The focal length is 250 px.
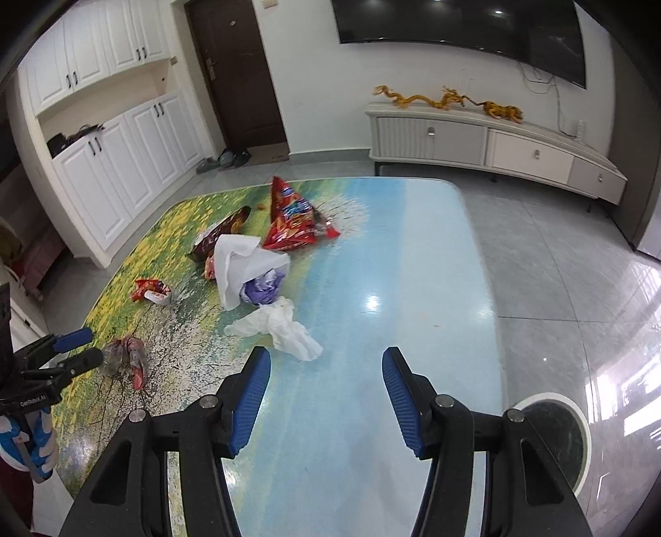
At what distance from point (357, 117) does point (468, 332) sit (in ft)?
5.114

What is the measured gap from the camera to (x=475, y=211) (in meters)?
1.027

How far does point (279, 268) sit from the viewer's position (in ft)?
0.713

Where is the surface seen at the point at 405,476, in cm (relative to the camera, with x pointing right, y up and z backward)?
(5.2, -12.5, -12.9)

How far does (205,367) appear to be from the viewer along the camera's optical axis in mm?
209

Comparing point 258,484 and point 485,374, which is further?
point 485,374

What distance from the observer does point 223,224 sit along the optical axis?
31.0 cm

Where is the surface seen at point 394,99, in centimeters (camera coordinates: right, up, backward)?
(37.6, 104.7, -109.4)

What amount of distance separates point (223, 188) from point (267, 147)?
2.549ft

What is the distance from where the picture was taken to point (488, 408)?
0.145 metres

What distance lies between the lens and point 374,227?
0.296 m

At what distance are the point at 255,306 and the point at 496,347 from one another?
0.227 metres

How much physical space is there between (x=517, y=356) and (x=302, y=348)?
0.711m

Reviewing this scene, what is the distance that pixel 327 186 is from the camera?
382 mm

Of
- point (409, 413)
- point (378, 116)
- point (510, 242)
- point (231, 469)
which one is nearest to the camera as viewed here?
point (409, 413)

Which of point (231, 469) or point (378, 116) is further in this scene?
point (378, 116)

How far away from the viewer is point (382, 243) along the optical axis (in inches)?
10.86
